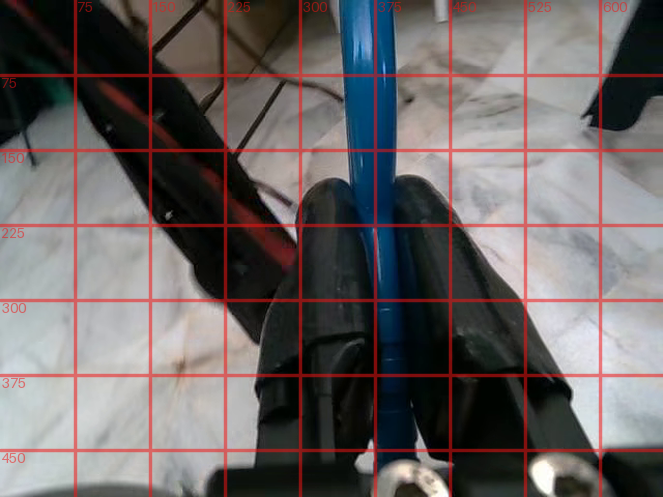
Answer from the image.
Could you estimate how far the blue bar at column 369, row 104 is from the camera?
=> That's 77 mm.
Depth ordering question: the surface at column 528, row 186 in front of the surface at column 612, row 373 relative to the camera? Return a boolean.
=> false
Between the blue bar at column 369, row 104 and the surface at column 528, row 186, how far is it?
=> That's roughly 968 mm.
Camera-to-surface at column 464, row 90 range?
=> Maybe 1219 mm.
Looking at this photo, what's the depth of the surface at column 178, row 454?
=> The surface at column 178, row 454 sits about 809 mm away.
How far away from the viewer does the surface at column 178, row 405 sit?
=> Roughly 876 mm.
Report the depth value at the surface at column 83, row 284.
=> It's about 1223 mm away.
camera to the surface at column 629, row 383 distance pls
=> 652 mm or so.
